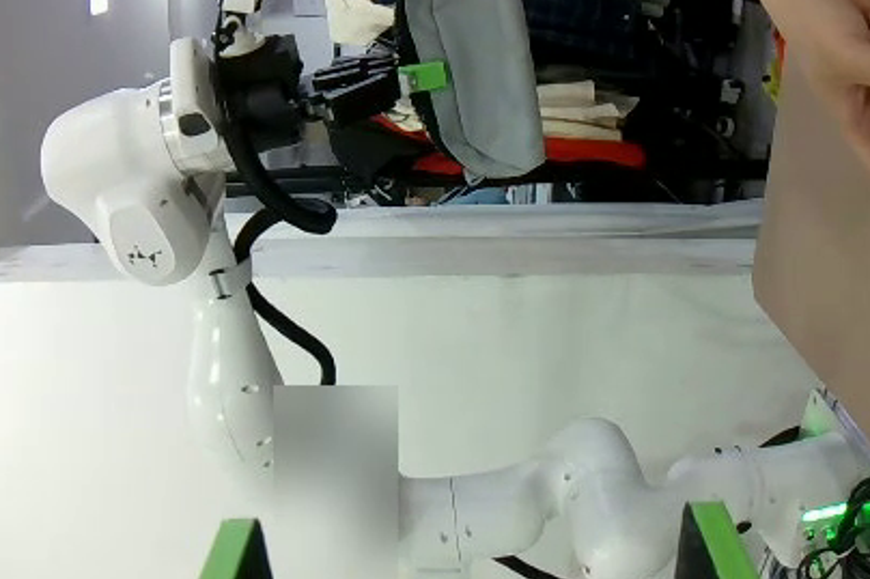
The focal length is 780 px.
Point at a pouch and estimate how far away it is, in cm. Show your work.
Pixel: (483, 46)
Edges: (419, 62), (527, 41)
Size in pixels = √((527 − 419)² + (62 − 41)²) = 110 px
True size ≈ 8.7 cm
Depth = focal length × true size ÷ size in pixels = 780 × 8.7 ÷ 110 = 61.7 cm
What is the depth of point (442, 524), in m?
0.851
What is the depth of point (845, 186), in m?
0.745
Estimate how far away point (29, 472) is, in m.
2.130
